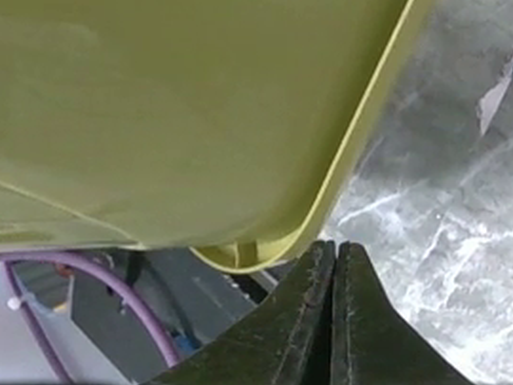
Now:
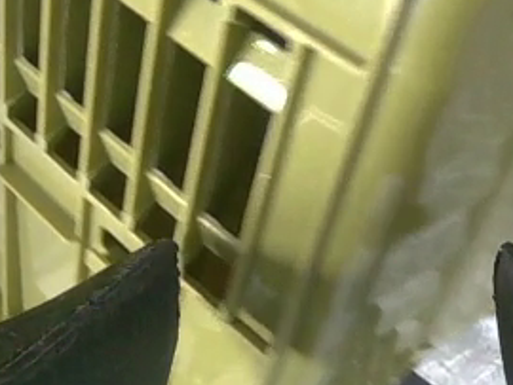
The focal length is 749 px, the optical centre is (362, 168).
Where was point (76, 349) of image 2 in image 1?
on the gripper
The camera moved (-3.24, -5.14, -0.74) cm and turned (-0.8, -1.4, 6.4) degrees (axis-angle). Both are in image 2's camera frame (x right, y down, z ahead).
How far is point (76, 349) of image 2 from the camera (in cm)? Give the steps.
In image 1: it moves with the camera, so can't triangulate
Depth by eye ≈ 9.6 cm
